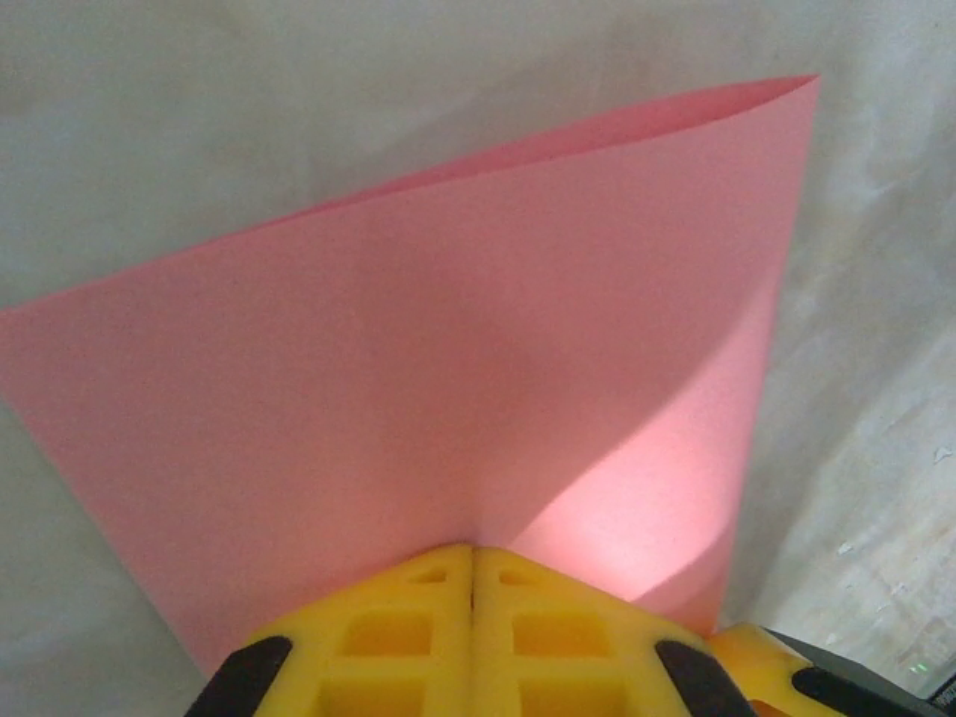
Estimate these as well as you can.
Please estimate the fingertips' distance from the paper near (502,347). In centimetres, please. 4.0 centimetres
